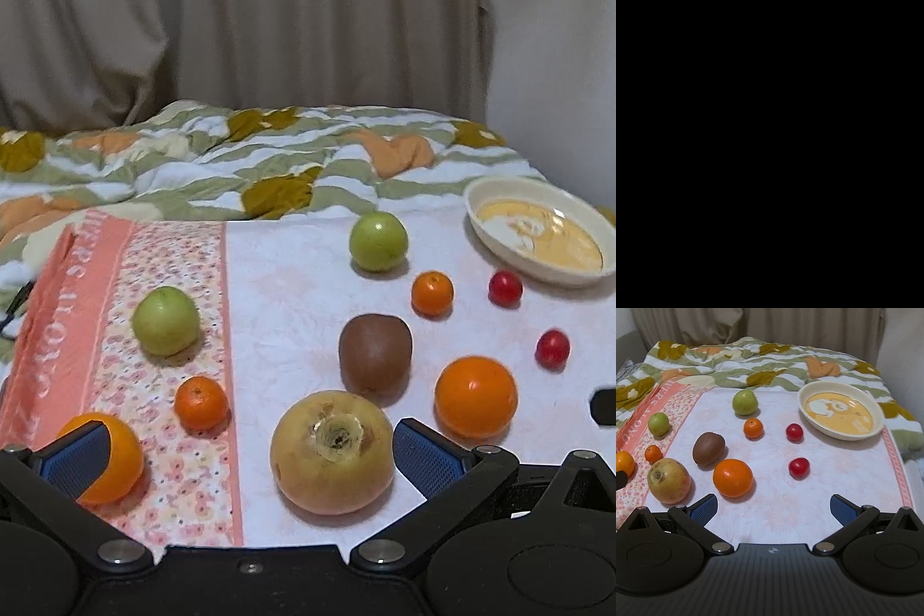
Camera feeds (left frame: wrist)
<question>dist the cream bowl at (x=607, y=243) to the big yellow pomegranate at (x=333, y=451) in inches? Roughly is fine. Don't use digits.</question>
<answer>Seventeen inches</answer>
<question>Tell me how far into the scene the big yellow pomegranate at (x=333, y=451) sits, measured from the camera. Report lengths in inches. Roughly is fine. Don't use digits.</question>
<answer>Nine inches</answer>
<question>width of the kiwi at (x=374, y=351) in inches? Roughly is fine. Don't use digits.</question>
<answer>Two inches</answer>
<question>From the camera's point of view, which is nearer: the kiwi at (x=374, y=351) or the cream bowl at (x=607, y=243)?</question>
<answer>The kiwi</answer>
